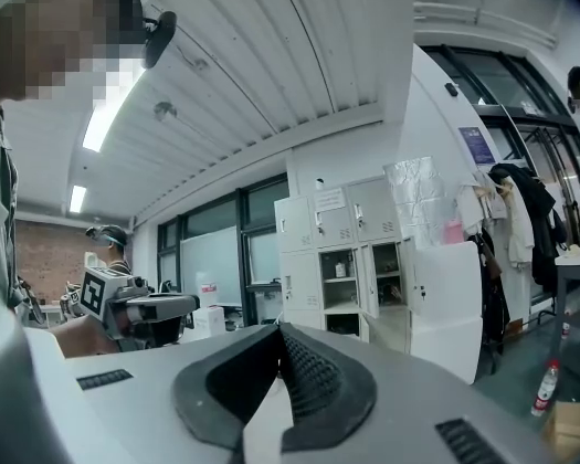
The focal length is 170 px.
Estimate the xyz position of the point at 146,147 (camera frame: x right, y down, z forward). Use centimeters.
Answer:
(-181.1, -111.5, 160.3)

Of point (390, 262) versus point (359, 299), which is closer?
point (359, 299)

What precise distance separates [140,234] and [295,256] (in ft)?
13.953

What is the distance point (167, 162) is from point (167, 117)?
130.7 cm

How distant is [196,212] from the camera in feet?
9.879

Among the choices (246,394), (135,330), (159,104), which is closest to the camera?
(246,394)

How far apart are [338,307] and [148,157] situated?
286.9 centimetres

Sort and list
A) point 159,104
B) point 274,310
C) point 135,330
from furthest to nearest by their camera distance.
point 274,310 → point 159,104 → point 135,330

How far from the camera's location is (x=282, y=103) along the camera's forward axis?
150.4cm

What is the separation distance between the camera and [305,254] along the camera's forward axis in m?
1.225

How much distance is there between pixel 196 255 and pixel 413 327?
3.170m

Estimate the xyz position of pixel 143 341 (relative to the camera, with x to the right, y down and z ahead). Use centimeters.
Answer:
(-23.2, 17.2, 17.7)

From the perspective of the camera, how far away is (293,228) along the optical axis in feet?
4.251

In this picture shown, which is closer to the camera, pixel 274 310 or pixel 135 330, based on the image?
pixel 135 330

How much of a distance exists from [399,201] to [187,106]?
2.072 metres

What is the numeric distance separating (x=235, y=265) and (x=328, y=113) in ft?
7.680

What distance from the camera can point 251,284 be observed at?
2202 mm

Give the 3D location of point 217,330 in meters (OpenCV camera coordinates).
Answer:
(-0.881, 1.201, 1.733)

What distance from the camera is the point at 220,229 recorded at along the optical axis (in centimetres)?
268.1

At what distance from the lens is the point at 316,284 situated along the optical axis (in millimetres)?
1154

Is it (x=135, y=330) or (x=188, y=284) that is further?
(x=188, y=284)

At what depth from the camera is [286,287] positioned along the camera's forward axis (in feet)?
4.062

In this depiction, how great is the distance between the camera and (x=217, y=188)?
2.438m
